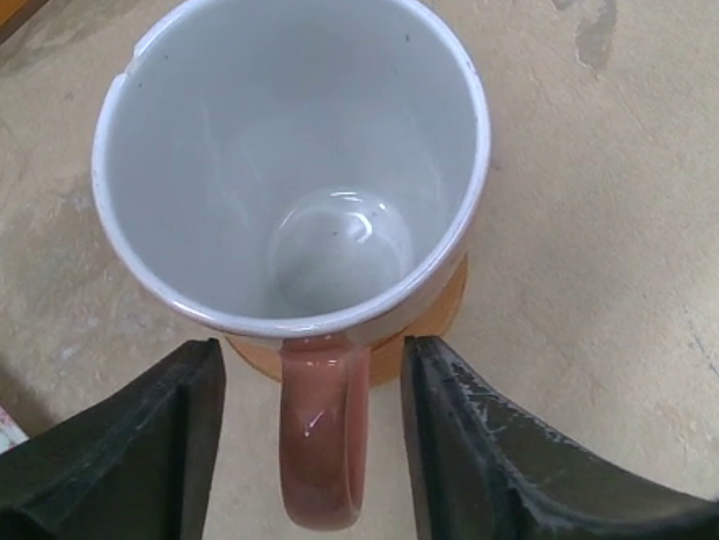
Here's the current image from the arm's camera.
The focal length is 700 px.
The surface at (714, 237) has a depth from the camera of 24 centimeters.
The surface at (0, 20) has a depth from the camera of 26 centimeters.
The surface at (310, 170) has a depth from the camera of 22 centimeters.
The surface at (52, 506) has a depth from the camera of 7 centimeters.
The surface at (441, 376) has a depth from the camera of 12 centimeters.
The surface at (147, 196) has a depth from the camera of 15 centimeters.
